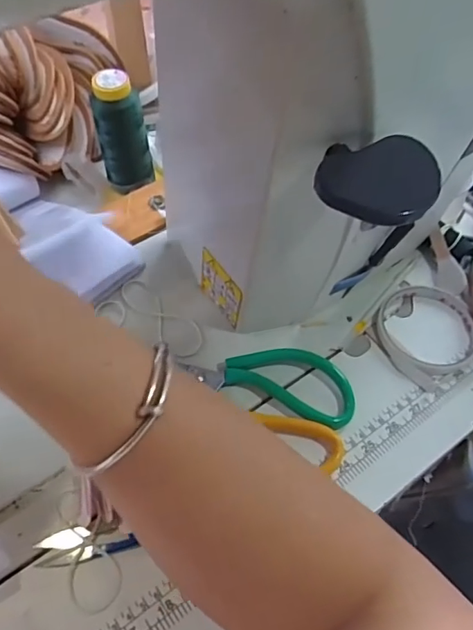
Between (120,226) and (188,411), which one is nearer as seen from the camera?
(188,411)

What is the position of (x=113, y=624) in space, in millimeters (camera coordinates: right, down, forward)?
(-76, 194, 313)

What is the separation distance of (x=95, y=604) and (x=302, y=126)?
307 mm

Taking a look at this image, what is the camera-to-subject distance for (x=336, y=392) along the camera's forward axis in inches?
15.76

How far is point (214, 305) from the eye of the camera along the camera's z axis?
432mm

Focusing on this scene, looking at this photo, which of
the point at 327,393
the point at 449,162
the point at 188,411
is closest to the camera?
the point at 188,411

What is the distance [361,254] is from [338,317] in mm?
69

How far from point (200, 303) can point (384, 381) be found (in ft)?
0.532

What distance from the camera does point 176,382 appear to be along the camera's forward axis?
0.698ft

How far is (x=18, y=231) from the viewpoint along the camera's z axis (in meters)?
0.434

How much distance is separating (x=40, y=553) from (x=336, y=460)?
21.3 cm

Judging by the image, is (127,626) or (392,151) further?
(127,626)

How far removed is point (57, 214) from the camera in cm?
47.6

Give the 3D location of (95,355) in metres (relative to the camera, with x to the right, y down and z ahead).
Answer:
(-0.053, 0.016, 0.196)

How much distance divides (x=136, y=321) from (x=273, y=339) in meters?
0.112

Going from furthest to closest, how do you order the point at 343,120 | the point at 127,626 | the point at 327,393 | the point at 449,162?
the point at 327,393 > the point at 449,162 > the point at 127,626 > the point at 343,120

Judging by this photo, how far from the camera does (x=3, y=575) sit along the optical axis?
31.6 cm

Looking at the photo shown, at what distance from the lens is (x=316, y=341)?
0.430 metres

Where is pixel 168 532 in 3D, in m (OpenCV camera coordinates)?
(-0.028, 0.092, 0.213)

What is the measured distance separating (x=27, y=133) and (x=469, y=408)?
1.520 feet

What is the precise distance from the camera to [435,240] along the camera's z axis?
46.9cm

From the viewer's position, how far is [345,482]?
0.366 meters
